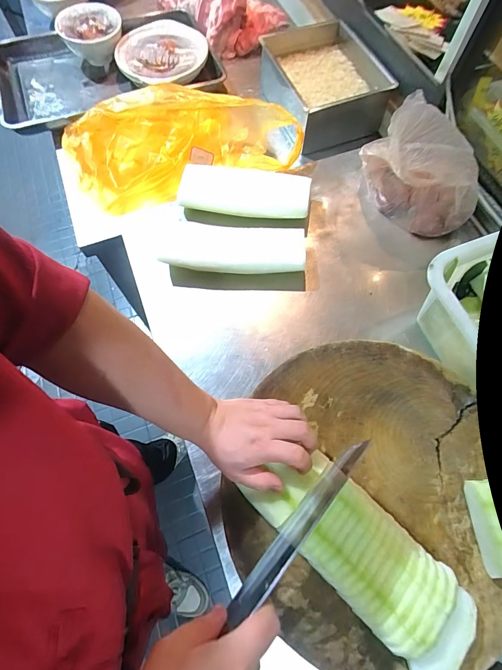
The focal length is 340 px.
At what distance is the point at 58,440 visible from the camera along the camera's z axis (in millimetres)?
218

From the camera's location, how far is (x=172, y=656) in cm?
23.3

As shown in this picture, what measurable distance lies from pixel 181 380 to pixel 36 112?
0.978m

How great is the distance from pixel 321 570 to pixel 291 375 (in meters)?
0.241

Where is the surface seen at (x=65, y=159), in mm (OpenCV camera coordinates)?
(-466, -440, 859)

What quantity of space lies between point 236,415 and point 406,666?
0.333 meters

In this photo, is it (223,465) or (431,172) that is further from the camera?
(431,172)

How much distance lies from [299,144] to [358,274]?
1.114 feet

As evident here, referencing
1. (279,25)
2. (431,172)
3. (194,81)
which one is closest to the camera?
(431,172)

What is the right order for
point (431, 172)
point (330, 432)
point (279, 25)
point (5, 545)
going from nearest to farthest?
point (5, 545) < point (330, 432) < point (431, 172) < point (279, 25)

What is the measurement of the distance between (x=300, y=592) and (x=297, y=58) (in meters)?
1.219

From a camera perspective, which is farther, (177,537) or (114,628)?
(177,537)

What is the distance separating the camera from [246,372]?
0.597m

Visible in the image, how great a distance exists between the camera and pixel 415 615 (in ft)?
1.204

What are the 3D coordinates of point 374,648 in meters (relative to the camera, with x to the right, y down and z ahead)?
(0.141, 0.358, 0.391)

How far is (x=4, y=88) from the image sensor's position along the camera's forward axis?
98.1 centimetres

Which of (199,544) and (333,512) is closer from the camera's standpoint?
(333,512)

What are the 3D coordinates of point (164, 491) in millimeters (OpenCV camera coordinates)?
(-313, 568, 1246)

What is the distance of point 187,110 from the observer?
82.0 cm

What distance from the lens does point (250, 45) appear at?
105.6cm

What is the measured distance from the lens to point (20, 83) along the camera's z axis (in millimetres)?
966

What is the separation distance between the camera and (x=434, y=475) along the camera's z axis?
467mm

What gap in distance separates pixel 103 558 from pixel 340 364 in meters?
0.387
